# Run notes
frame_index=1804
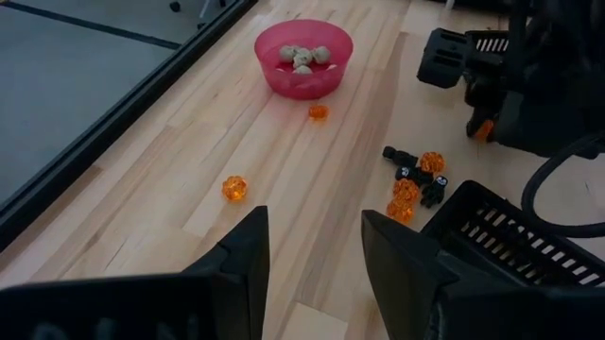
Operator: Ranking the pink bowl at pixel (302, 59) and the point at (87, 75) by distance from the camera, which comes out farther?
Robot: It would be the point at (87, 75).
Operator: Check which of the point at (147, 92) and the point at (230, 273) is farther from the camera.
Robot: The point at (147, 92) lies farther out.
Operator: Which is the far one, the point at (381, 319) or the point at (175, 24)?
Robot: The point at (175, 24) sits farther back.
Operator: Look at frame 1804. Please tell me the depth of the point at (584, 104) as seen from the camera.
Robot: About 0.16 metres from the camera.
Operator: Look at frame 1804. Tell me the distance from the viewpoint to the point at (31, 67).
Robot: Maybe 1.82 metres.
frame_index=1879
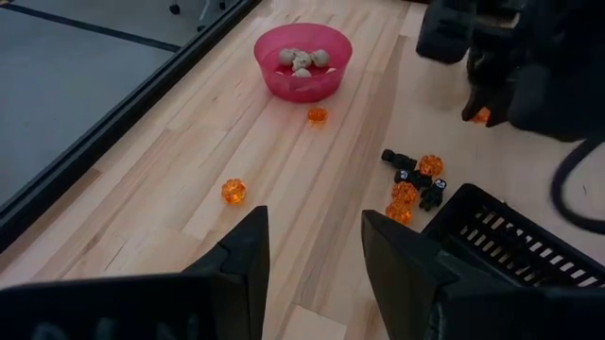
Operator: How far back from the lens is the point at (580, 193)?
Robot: Maybe 0.29 metres.
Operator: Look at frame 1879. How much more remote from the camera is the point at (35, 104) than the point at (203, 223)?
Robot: That's about 1.36 metres.
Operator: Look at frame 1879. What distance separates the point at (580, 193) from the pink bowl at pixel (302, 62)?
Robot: It comes to 0.33 metres.
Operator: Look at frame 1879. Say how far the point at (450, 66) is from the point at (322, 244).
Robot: roughly 0.32 metres
